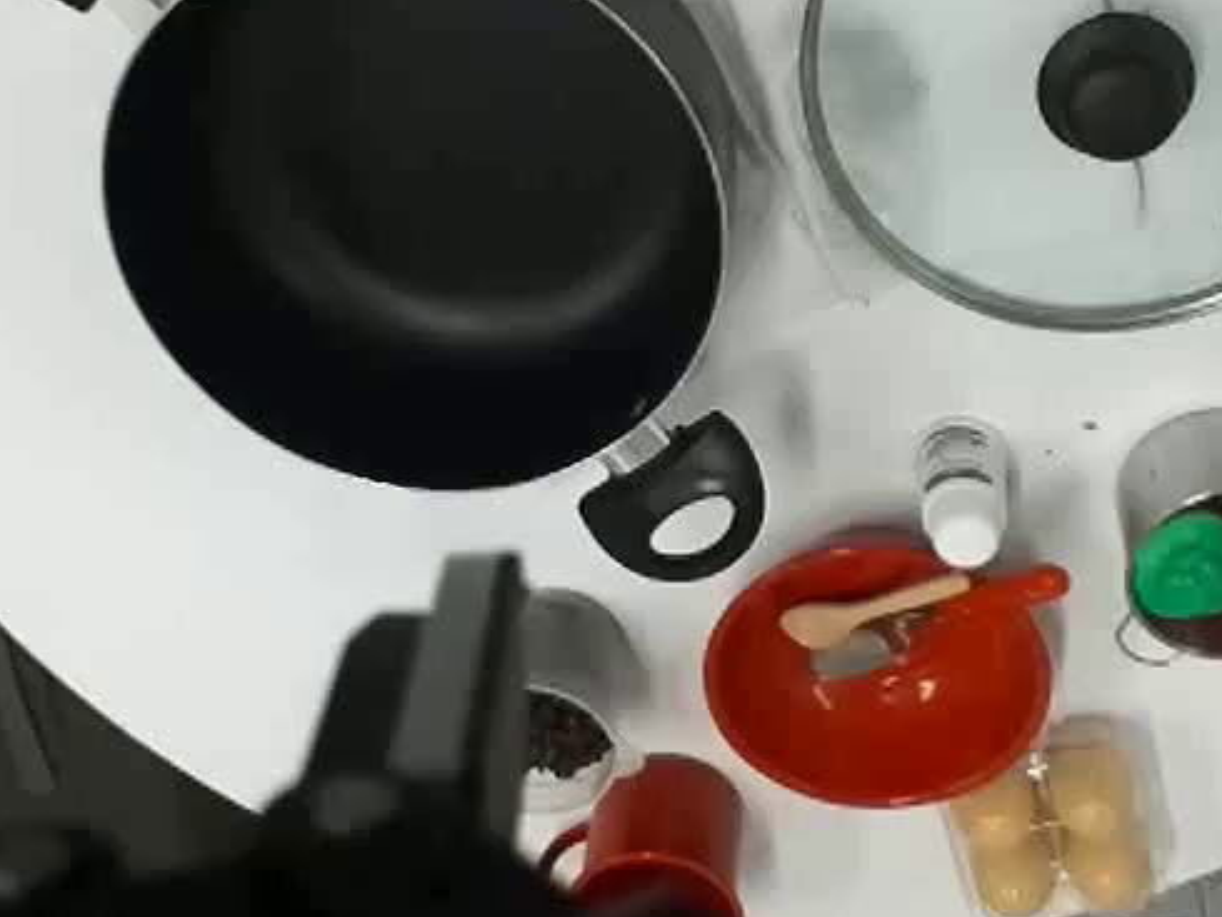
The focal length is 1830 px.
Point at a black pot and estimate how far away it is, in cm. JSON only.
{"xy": [421, 138], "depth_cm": 79.6}
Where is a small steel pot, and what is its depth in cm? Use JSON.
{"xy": [1220, 456], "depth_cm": 81.5}
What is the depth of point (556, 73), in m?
0.77
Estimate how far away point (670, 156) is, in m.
0.78
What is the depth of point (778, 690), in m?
0.91
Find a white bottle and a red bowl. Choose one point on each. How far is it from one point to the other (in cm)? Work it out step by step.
White bottle: at (963, 463), depth: about 83.0 cm
Red bowl: at (898, 738), depth: about 90.1 cm
Difference in the image plane: about 13.9 cm
Depth difference = 90.1 - 83.0 = 7.1 cm
Distance = sqrt(difference in the image plane^2 + depth difference^2) = sqrt(13.9^2 + 7.1^2) = 15.6 cm
